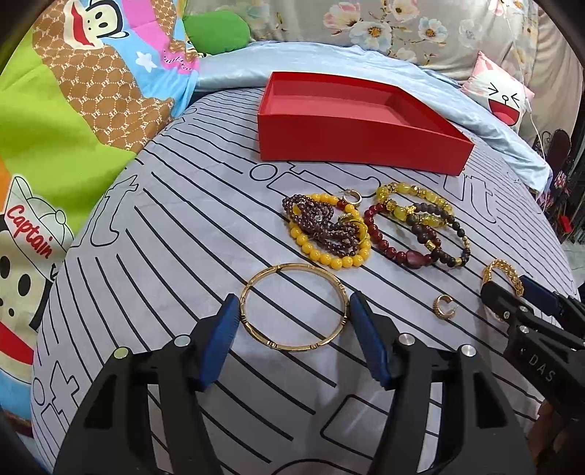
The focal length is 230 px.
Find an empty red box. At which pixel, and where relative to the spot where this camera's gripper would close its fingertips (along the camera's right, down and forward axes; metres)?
(362, 143), offset (0.066, -0.124, 0.062)

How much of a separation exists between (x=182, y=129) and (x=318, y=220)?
24.4cm

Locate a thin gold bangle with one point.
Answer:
(293, 306)

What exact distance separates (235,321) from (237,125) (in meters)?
0.254

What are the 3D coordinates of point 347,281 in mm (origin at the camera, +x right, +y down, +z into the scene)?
(35, 27, 138)

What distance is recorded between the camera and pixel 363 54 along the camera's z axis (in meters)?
0.757

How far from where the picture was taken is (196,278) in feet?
0.437

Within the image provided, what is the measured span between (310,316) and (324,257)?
0.040 metres

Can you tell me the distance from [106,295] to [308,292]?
0.144 meters

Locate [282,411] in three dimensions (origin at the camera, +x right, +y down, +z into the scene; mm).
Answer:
(-5, 88, 89)

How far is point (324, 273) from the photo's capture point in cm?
14.0

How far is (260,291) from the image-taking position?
0.131 meters

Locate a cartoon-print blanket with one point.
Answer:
(73, 109)

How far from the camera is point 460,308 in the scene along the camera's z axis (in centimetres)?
12.3

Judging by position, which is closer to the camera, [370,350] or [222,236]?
[370,350]

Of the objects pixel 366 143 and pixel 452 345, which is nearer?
pixel 452 345

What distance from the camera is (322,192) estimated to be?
18.6 cm

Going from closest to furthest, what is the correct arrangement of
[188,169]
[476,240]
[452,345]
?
[452,345] → [476,240] → [188,169]

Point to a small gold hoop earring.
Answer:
[444, 304]

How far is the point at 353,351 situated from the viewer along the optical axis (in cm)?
11.0

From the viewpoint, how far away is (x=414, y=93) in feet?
1.209
